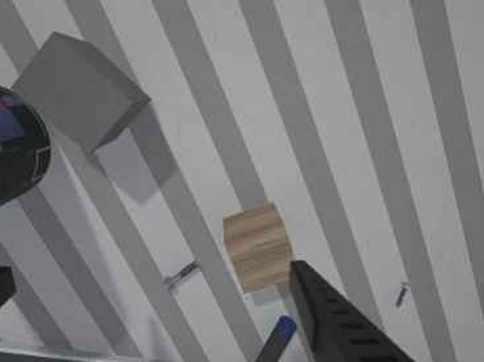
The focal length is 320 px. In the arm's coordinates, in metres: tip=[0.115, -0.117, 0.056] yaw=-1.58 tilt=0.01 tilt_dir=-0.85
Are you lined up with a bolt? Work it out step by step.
Bolt: pixel (178, 276)
Spot straight below the gripper: (180, 191)
Error right in the picture ≈ -0.004 m
Error up in the picture ≈ -0.055 m
Picture right, in the arm's axes = (cos(yaw), sin(yaw)) = (cos(-1.58), sin(-1.58)) = (-0.009, -1.000)
Picture up, in the arm's axes = (-sin(yaw), cos(yaw)) = (1.000, -0.009)
Move = error right × picture right + error up × picture up = -0.004 × (-0.009, -1.000) + (-0.055) × (1.000, -0.009) = (-0.055, 0.004) m
Goal = tip + move = (0.115, -0.117) + (-0.055, 0.004) = (0.060, -0.113) m
Distance to move = √((-0.055)² + 0.004²) = 0.055 m
Lined up (within 0.02 m)? 0.055 ≥ 0.02, so no
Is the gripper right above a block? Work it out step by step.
Block: pixel (258, 247)
Spot straight below the gripper: (180, 191)
Error right in the picture ≈ 0.043 m
Error up in the picture ≈ -0.022 m
Picture right, in the arm's axes = (cos(yaw), sin(yaw)) = (cos(-1.58), sin(-1.58)) = (-0.009, -1.000)
Picture up, in the arm's axes = (-sin(yaw), cos(yaw)) = (1.000, -0.009)
Move = error right × picture right + error up × picture up = 0.043 × (-0.009, -1.000) + (-0.022) × (1.000, -0.009) = (-0.022, -0.043) m
Goal = tip + move = (0.115, -0.117) + (-0.022, -0.043) = (0.093, -0.160) m
Distance to move = √((-0.022)² + (-0.043)²) = 0.048 m
Lined up (within 0.02 m)? 0.048 ≥ 0.02, so no
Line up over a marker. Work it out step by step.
Marker: pixel (267, 360)
Spot straight below the gripper: (180, 191)
Error right in the picture ≈ 0.053 m
Error up in the picture ≈ -0.119 m
Picture right, in the arm's axes = (cos(yaw), sin(yaw)) = (cos(-1.58), sin(-1.58)) = (-0.009, -1.000)
Picture up, in the arm's axes = (-sin(yaw), cos(yaw)) = (1.000, -0.009)
Move = error right × picture right + error up × picture up = 0.053 × (-0.009, -1.000) + (-0.119) × (1.000, -0.009) = (-0.119, -0.052) m
Goal = tip + move = (0.115, -0.117) + (-0.119, -0.052) = (-0.004, -0.169) m
Distance to move = √((-0.119)² + (-0.052)²) = 0.130 m
Lined up already (within 0.02 m)? 0.130 ≥ 0.02, so no
